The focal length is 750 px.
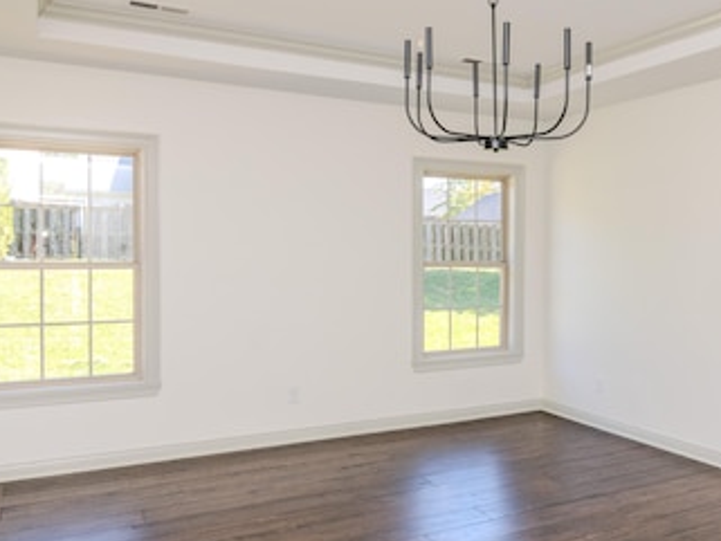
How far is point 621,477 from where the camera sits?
4422 mm

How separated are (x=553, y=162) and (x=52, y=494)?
173 inches

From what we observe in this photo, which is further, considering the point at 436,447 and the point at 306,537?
the point at 436,447

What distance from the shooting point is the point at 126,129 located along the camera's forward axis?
5004 mm

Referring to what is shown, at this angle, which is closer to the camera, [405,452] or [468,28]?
[468,28]

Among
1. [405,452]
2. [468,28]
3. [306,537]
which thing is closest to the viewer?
[306,537]

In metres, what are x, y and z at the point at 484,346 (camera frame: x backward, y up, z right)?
(-6.28, -0.66, 1.07)

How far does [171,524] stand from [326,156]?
2764 millimetres

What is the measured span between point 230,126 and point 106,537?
8.97ft

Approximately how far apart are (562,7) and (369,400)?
3.16 m

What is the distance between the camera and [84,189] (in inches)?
200

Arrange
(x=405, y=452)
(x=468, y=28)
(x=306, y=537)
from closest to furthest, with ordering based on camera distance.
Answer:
(x=306, y=537), (x=468, y=28), (x=405, y=452)

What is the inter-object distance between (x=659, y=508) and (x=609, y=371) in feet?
6.03

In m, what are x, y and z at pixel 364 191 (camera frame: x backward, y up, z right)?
(-5.66, 0.58, 0.06)

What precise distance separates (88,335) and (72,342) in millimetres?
98

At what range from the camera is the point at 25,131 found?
480 cm

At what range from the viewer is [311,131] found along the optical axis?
5.48 metres

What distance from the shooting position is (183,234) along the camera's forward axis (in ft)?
16.8

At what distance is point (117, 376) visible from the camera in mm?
5104

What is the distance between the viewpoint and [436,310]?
239 inches

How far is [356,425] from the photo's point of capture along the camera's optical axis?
5.67 meters

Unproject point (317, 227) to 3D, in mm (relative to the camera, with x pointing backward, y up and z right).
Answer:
(-5509, 300, -283)
